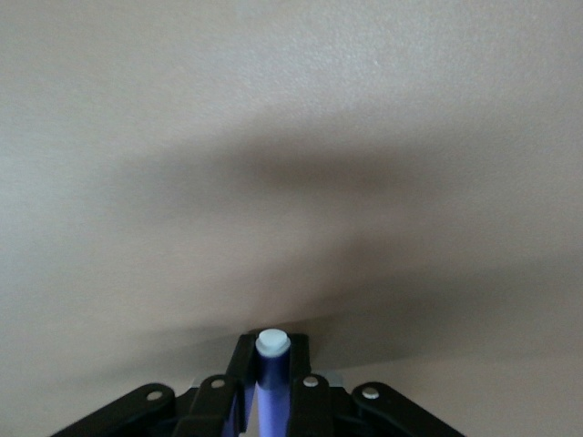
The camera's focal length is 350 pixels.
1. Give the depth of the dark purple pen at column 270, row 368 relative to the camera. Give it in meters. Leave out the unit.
0.139
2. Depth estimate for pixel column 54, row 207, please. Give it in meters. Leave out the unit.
0.138
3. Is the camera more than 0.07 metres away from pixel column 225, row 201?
yes
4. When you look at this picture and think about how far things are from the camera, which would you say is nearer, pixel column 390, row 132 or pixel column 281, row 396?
pixel column 390, row 132
